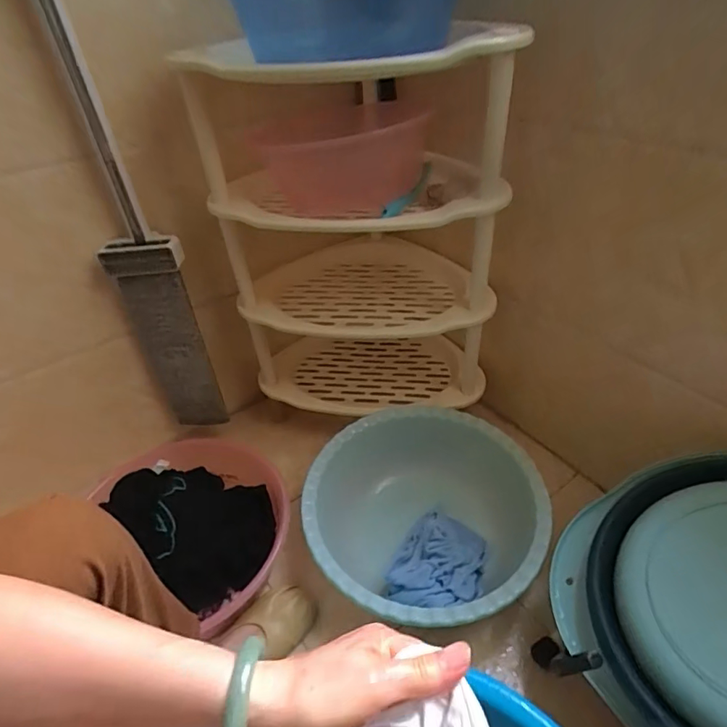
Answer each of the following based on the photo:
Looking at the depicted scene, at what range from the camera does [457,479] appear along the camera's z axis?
84.8 cm

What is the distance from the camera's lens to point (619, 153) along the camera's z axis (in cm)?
61.4

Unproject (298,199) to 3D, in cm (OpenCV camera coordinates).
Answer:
(-10.8, -27.3, 79.0)

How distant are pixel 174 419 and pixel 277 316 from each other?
330mm

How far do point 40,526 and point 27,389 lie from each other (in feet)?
1.84

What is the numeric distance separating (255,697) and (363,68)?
23.63 inches

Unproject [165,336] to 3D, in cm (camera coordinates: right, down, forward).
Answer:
(-35.7, -4.9, 85.4)

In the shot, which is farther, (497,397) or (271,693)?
(497,397)

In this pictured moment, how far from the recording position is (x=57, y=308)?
76.0 centimetres

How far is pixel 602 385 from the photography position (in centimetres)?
85.1

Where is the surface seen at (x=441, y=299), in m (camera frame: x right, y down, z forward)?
(0.148, -0.122, 0.903)

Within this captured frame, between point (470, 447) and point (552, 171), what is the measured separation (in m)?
0.46

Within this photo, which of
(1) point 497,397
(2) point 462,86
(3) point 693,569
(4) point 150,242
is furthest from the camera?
(1) point 497,397

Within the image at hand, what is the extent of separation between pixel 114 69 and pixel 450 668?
0.82m

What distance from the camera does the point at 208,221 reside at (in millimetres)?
809

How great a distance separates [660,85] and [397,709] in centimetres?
68.5

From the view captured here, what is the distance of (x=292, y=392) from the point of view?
0.99 metres

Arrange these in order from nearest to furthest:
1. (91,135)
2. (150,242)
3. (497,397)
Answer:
(91,135) → (150,242) → (497,397)

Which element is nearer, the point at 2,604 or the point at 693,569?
the point at 2,604

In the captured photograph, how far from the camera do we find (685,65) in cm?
53.4

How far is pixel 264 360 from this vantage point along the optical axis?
3.283 ft

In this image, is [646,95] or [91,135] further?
[91,135]

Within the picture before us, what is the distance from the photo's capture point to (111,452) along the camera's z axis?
0.91 m
